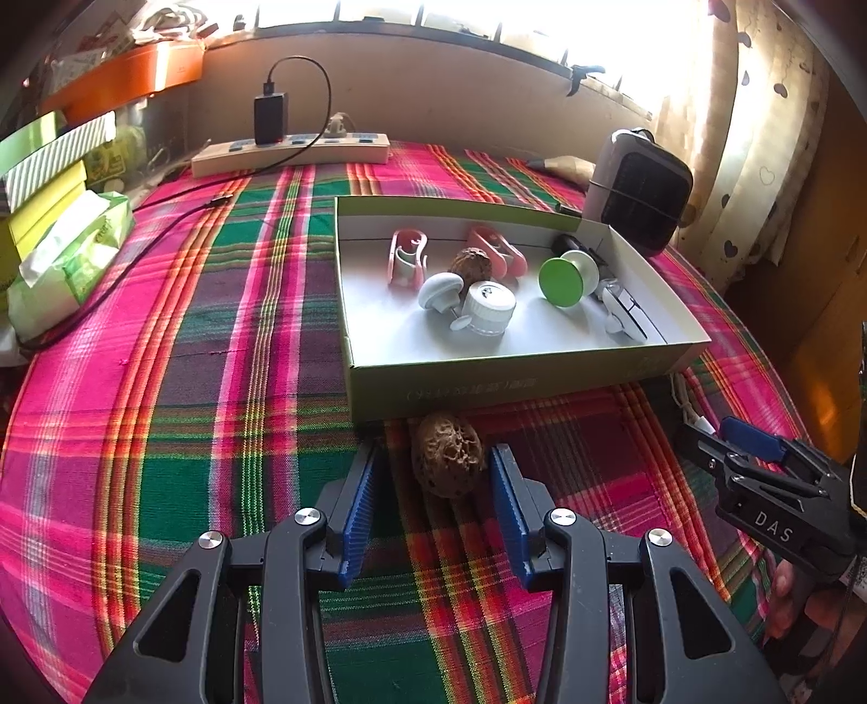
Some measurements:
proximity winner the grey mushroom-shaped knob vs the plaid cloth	plaid cloth
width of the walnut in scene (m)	0.026
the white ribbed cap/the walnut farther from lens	white ribbed cap
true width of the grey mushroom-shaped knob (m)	0.021
